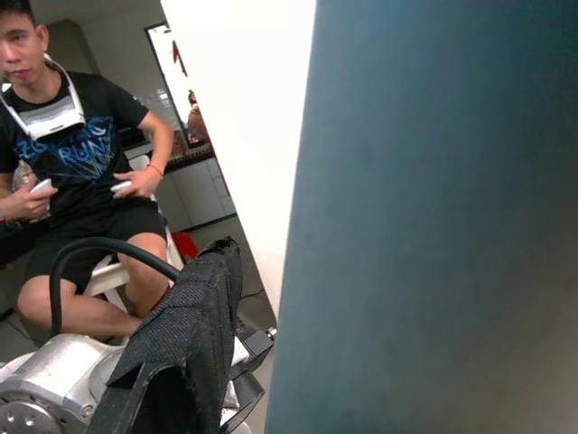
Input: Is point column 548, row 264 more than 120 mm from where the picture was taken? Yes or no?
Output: no
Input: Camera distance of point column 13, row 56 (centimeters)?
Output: approx. 102.4 cm
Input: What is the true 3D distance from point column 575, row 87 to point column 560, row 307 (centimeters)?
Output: approx. 3.4 cm
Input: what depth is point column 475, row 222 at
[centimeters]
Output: approx. 5.4 cm
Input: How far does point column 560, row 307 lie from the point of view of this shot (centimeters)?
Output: approx. 5.8 cm
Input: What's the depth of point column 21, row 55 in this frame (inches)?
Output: approx. 40.6 in
